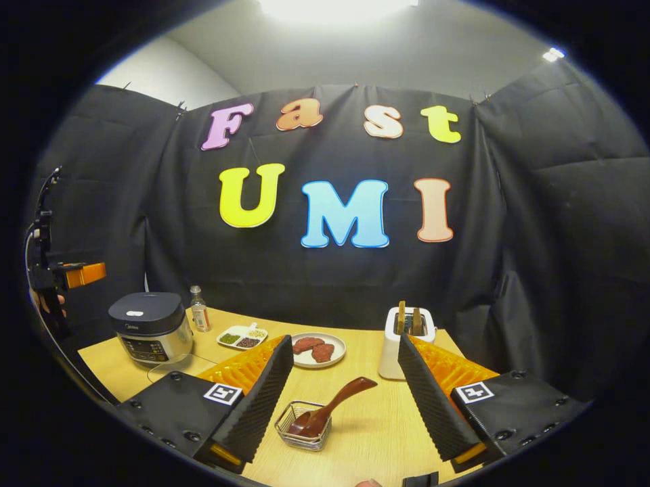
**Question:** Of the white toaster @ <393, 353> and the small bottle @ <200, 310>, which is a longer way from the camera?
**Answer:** the small bottle

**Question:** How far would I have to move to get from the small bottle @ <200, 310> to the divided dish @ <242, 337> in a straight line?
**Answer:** roughly 19.4 cm

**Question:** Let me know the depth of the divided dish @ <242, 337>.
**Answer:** roughly 66.0 cm

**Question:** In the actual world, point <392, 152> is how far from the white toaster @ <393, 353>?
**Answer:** roughly 87.1 cm

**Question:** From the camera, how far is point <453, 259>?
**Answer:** roughly 80.6 cm

